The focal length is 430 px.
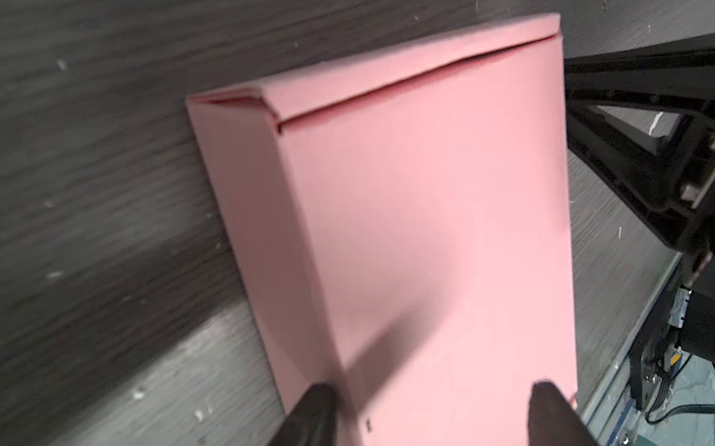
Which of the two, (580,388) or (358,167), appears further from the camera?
(580,388)

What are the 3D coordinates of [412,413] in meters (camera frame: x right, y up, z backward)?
(0.014, -0.042, -0.108)

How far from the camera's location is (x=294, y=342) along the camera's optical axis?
0.354 ft

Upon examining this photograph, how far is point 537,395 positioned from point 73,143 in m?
0.102

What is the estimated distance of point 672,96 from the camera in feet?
0.410

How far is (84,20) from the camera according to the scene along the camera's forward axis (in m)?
0.091

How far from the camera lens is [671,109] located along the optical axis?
0.409 ft

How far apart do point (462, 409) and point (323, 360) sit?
4.7 centimetres

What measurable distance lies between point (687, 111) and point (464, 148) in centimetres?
8.4

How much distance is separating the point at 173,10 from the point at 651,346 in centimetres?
41.1

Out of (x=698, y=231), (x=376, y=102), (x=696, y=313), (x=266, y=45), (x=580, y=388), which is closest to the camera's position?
(x=376, y=102)

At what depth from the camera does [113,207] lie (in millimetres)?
103

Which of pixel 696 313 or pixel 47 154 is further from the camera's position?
pixel 696 313

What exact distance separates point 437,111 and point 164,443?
102 millimetres

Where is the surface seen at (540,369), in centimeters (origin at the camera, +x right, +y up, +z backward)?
(6.2, -4.6, -14.3)

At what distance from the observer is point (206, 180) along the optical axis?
0.370 ft

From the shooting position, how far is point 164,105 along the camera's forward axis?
10.3 cm

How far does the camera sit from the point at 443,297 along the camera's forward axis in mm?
106

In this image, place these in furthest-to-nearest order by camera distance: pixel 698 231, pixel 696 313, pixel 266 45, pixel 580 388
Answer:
pixel 696 313, pixel 580 388, pixel 698 231, pixel 266 45

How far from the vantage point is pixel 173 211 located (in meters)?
0.110

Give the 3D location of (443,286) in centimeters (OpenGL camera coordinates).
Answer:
(2.2, -1.4, -10.6)

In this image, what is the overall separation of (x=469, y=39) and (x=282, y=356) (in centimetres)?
8.8

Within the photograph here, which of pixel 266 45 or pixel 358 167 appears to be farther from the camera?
pixel 266 45
